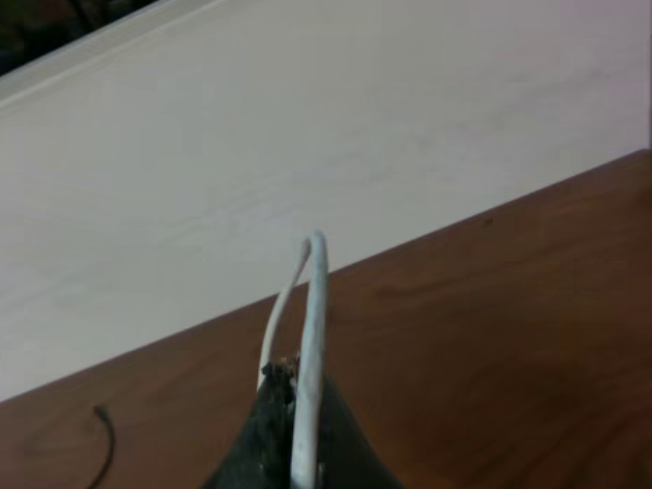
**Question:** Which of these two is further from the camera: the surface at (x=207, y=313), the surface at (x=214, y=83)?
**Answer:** surface at (x=207, y=313)

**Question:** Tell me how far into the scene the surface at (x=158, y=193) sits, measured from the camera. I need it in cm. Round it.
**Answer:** 52

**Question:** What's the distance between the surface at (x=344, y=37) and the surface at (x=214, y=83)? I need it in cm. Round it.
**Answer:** 14

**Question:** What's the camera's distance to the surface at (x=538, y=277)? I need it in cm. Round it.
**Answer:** 51

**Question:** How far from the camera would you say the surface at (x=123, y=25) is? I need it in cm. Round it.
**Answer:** 45

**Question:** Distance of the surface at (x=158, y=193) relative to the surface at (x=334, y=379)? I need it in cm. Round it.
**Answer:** 29

